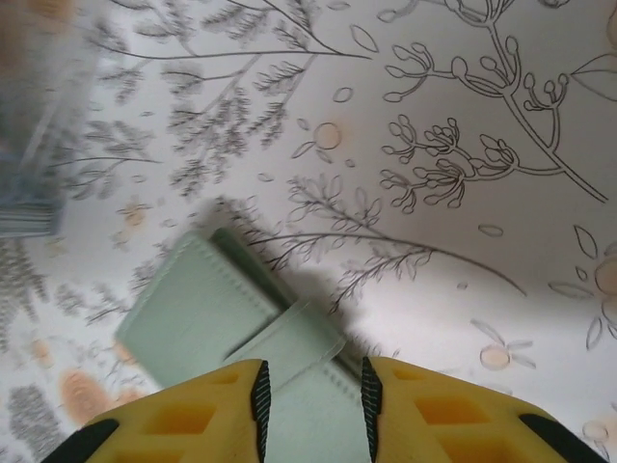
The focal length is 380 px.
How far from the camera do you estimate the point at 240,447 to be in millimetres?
63

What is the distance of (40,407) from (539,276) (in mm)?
279

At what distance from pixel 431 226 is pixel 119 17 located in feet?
0.47

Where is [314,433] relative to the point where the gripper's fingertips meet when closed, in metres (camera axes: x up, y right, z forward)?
(-0.035, 0.000, 0.038)

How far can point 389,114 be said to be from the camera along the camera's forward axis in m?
0.12

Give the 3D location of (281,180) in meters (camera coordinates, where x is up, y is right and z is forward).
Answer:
(0.018, -0.010, 0.135)

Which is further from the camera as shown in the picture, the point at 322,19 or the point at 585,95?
the point at 322,19

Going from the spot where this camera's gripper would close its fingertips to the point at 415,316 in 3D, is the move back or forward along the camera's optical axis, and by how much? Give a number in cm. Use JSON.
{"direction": "forward", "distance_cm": 3.4}

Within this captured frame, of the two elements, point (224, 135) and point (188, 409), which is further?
point (224, 135)

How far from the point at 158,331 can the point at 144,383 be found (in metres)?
0.06

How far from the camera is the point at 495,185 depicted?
0.359ft

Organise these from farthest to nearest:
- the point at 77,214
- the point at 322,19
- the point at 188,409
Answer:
the point at 77,214 > the point at 322,19 > the point at 188,409

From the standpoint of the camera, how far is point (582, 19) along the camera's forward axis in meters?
0.09

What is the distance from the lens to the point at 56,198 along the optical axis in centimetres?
18.3

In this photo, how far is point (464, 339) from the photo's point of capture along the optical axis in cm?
12.2

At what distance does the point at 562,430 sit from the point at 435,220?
6.9 cm

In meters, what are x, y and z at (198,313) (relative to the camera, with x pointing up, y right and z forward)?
(-0.030, -0.041, 0.137)

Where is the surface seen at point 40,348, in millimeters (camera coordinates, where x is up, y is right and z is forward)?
(-68, -157, 216)

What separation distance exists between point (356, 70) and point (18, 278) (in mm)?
215

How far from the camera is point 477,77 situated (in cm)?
10.5

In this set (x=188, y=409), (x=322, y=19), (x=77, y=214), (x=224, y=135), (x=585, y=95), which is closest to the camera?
(x=188, y=409)

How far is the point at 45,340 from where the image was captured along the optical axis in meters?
0.21

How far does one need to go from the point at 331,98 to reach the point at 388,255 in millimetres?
55

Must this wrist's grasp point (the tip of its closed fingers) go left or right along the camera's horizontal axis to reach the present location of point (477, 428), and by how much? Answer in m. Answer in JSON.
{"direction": "right", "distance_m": 0.025}

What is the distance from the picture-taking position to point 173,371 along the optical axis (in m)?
0.15

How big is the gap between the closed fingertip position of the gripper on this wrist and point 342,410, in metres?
0.05

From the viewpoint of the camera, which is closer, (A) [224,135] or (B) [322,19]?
(B) [322,19]
